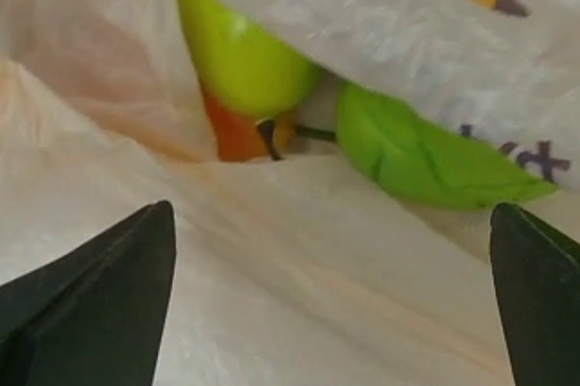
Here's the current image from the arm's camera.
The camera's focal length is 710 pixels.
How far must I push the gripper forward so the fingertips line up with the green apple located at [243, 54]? 4.9cm
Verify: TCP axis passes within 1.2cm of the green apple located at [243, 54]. no
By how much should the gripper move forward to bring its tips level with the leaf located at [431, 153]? 2.2cm
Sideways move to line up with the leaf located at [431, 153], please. right: 2.4cm
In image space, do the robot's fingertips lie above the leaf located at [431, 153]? no
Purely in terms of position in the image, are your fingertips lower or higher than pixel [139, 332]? higher
